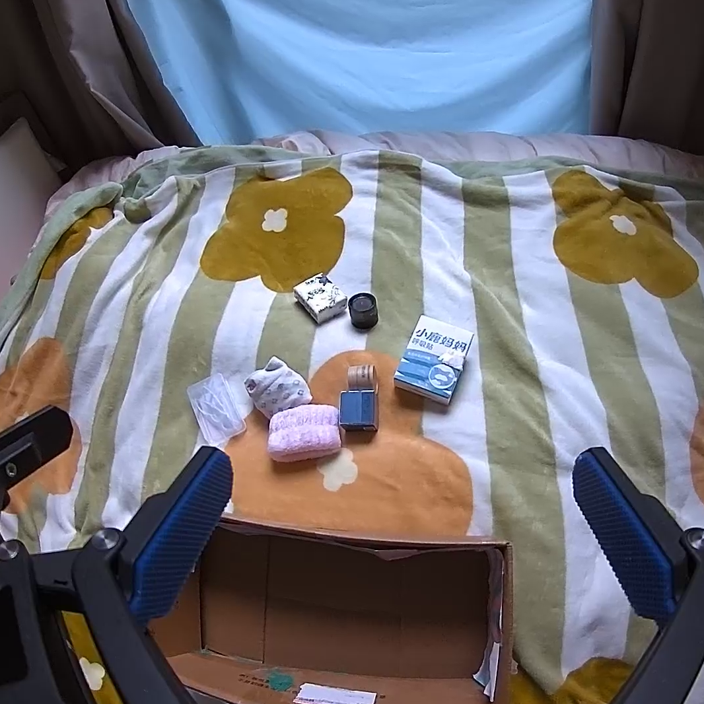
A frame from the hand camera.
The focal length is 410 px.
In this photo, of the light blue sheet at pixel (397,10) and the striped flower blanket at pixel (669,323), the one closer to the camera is the striped flower blanket.
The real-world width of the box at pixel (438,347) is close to 0.07 m.
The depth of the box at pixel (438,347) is 0.46 m.
